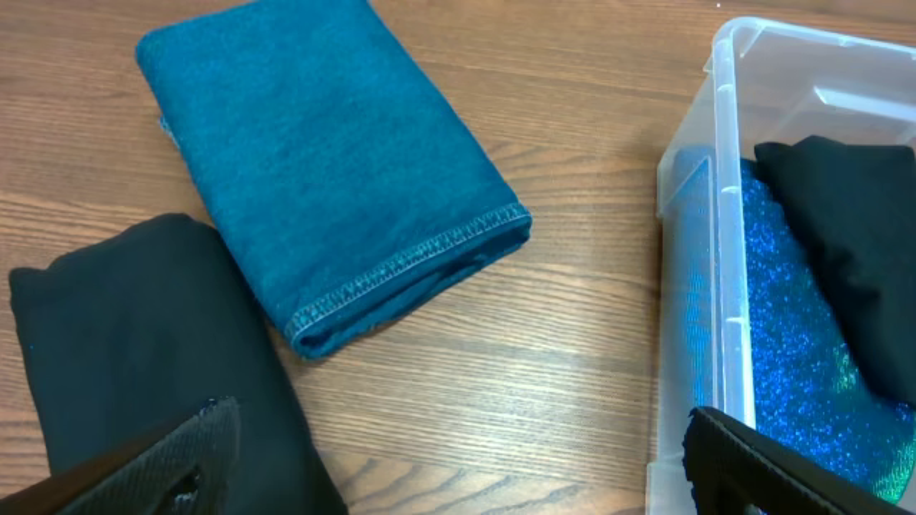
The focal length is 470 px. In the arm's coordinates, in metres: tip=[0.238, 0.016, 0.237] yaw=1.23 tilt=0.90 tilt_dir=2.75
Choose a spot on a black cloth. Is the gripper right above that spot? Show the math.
Black cloth: pixel (840, 185)
Going straight down, the gripper lands at: (431, 459)
Offset right in the image ≈ 0.293 m
Offset up in the image ≈ 0.187 m
Image right, in the arm's axes = (cos(yaw), sin(yaw)) = (cos(1.23), sin(1.23)) = (0.334, 0.942)
Image up, in the arm's axes = (-sin(yaw), cos(yaw)) = (-0.942, 0.334)
Move = offset right · image right + offset up · image up = 0.293 · (0.334, 0.942) + 0.187 · (-0.942, 0.334) = (-0.078, 0.338) m
Target = tip + move = (0.238, 0.016) + (-0.078, 0.338) = (0.160, 0.354) m
Distance to move = √((-0.078)² + 0.338²) = 0.347 m
Lined up (within 0.02 m)? 0.347 ≥ 0.02, so no
